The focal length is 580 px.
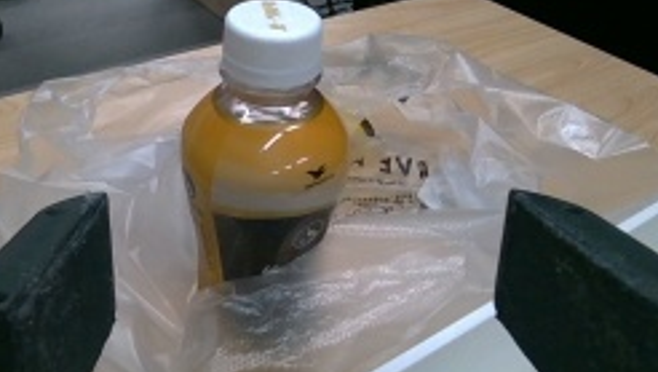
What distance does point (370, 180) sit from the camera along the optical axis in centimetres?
37.0

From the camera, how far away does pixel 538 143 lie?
33.8 centimetres

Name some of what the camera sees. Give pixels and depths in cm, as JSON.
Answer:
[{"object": "bottle", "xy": [268, 143], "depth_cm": 17.8}]

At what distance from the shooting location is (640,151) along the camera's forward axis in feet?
1.03

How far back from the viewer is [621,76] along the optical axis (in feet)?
1.83

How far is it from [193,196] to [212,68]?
5.81 inches

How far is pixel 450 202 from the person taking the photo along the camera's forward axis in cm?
35.4

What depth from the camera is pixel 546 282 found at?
0.09 m

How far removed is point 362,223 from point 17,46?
1783 millimetres

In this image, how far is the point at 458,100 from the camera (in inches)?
13.72

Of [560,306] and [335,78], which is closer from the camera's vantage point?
[560,306]

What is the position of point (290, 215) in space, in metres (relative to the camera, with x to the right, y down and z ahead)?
(-0.013, 0.009, 0.187)

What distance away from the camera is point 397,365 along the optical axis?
0.612 ft

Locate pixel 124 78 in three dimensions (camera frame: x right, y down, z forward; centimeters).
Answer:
(-11.0, -5.7, 30.0)

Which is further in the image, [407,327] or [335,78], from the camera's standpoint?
[335,78]

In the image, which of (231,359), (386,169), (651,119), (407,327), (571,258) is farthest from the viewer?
(651,119)

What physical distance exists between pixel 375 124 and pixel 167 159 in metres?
0.14

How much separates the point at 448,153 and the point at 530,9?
1312 mm
